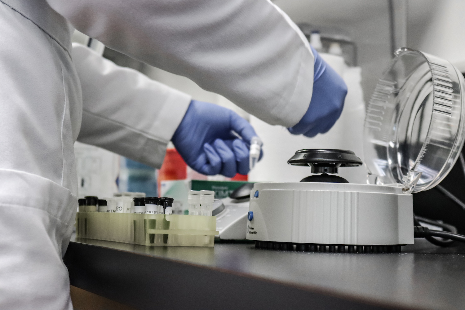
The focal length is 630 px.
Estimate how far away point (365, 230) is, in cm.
72.6
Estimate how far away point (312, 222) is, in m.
0.727
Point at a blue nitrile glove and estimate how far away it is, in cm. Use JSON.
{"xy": [322, 100], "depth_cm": 93.6}
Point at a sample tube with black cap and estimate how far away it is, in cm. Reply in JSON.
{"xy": [165, 211], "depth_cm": 77.3}
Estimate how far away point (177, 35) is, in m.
0.751
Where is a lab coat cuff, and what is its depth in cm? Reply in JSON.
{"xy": [299, 92], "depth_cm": 84.1}
